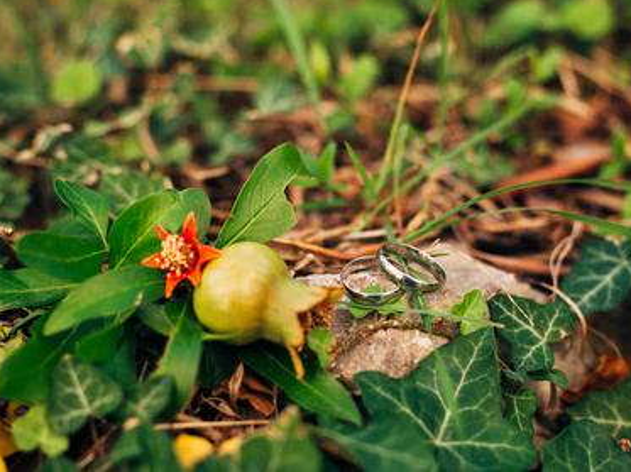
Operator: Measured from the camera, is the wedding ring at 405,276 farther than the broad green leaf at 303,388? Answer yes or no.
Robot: Yes.
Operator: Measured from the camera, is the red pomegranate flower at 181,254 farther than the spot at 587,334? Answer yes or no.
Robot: No.
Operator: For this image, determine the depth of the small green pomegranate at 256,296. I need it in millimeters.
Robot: The small green pomegranate at 256,296 lies at roughly 164 millimeters from the camera.
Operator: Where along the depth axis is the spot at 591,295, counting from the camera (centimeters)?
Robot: The estimated depth of the spot at 591,295 from the camera is 22.0 centimeters.
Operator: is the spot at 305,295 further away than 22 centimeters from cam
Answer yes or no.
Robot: No.
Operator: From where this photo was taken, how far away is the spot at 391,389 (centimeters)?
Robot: From the viewpoint of this photo, the spot at 391,389 is 17.8 centimeters away.
